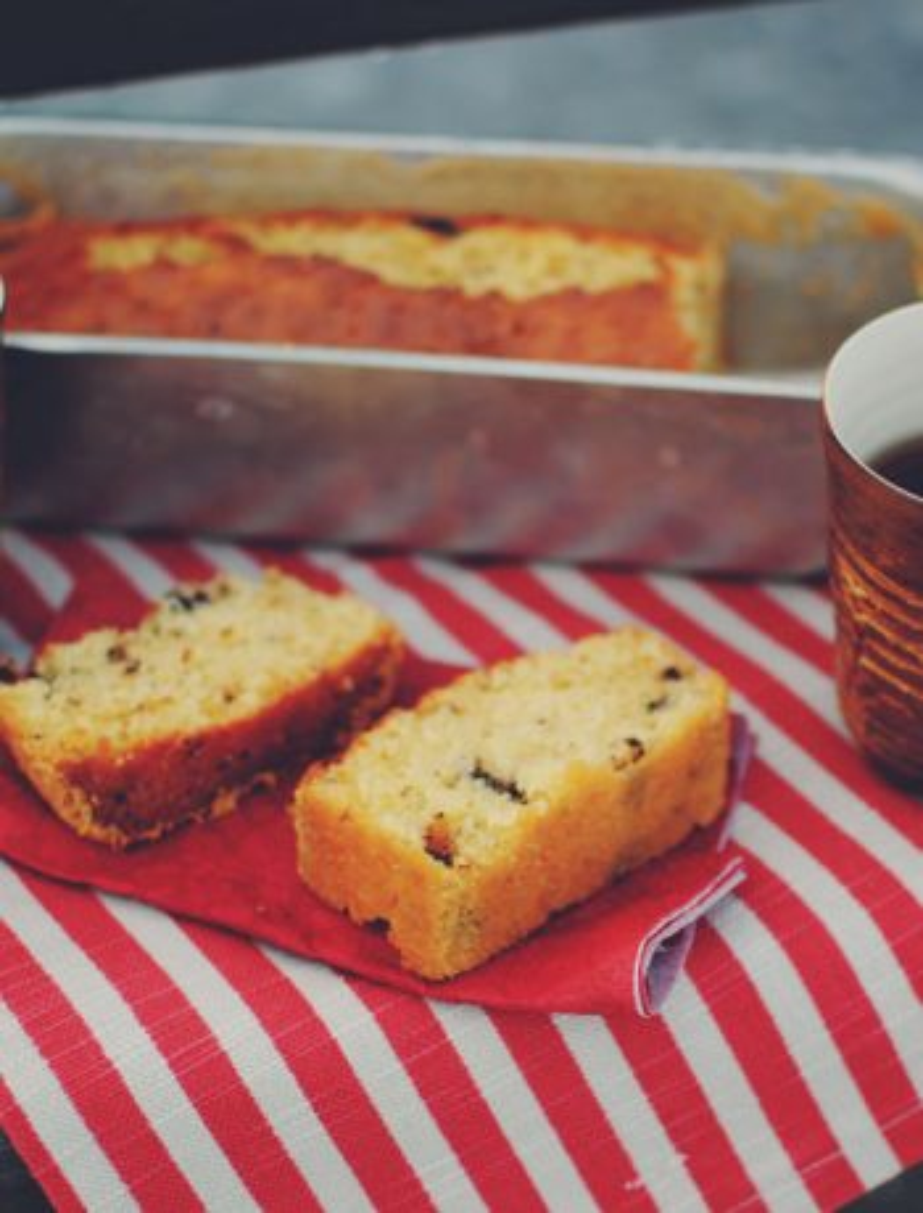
So how far is the spot at column 460, row 955 from the loaf cake seen at column 512, row 797 in mm? Just the number.
=> 33
Straight-line distance, the spot at column 884, row 887 to the spot at column 810, row 958 in mm? Just the number.
=> 23
Please tell me the depth of the spot at column 810, row 958 as seen from the camera. Measure in mm. Just the number.
=> 529
